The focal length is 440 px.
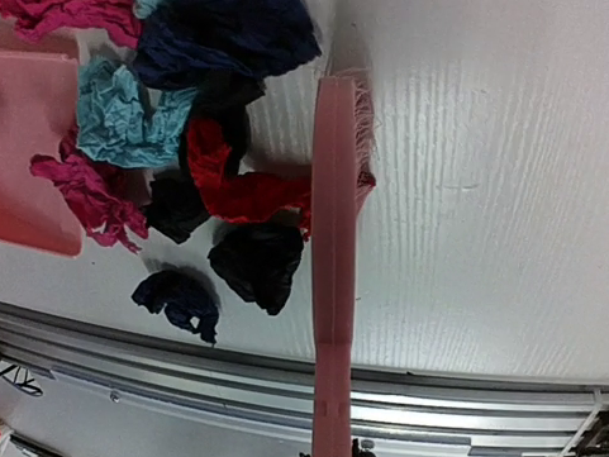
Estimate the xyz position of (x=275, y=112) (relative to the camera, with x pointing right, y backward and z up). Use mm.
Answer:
(-13, -189, 52)

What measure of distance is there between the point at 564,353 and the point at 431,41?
21.0 cm

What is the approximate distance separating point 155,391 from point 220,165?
25.6 cm

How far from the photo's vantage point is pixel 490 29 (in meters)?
0.147

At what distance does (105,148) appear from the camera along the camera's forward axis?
0.189m

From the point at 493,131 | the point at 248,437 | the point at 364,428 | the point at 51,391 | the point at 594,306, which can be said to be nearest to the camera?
the point at 493,131

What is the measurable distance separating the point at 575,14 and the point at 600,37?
1.4 centimetres

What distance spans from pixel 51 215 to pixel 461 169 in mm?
253

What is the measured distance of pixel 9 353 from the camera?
404 mm

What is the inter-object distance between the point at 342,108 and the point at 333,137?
10 millimetres

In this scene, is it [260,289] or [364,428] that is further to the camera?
[364,428]

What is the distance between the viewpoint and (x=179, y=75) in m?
0.174

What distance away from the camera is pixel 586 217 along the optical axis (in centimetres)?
18.1

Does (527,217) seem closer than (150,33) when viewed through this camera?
No

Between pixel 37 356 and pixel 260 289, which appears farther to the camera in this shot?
pixel 37 356

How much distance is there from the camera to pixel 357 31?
0.160 m

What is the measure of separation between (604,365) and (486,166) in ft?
0.589

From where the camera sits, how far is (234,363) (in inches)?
12.03

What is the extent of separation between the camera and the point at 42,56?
189mm

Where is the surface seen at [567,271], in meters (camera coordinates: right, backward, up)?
(0.140, -0.201, -0.021)

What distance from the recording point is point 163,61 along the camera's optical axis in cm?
16.5

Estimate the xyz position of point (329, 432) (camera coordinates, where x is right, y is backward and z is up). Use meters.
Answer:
(0.005, -0.082, -0.042)

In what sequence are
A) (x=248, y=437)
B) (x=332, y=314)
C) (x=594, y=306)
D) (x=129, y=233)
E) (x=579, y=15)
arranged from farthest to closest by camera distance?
(x=248, y=437) > (x=129, y=233) > (x=594, y=306) > (x=579, y=15) > (x=332, y=314)
